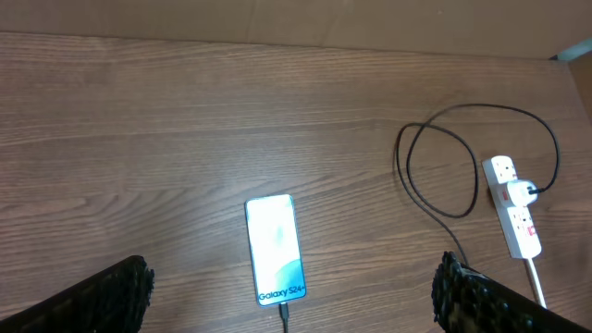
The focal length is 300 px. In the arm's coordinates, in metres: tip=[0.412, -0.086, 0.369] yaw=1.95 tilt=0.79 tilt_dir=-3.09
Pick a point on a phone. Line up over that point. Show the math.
Phone: pixel (278, 269)
Going straight down, the gripper lands at: (215, 258)
Offset right in the image ≈ 0.095 m
Offset up in the image ≈ -0.016 m
Image right, in the arm's axes = (cos(yaw), sin(yaw)) = (cos(1.95), sin(1.95)) = (-0.370, 0.929)
Image up, in the arm's axes = (-sin(yaw), cos(yaw)) = (-0.929, -0.370)
Move = offset right · image right + offset up · image up = 0.095 · (-0.370, 0.929) + (-0.016) · (-0.929, -0.370) = (-0.020, 0.094) m
Target = tip + move = (0.412, -0.086) + (-0.020, 0.094) = (0.392, 0.008) m
Length of the move = √((-0.020)² + 0.094²) = 0.096 m
Already lined up (within 0.02 m)? 0.096 ≥ 0.02, so no
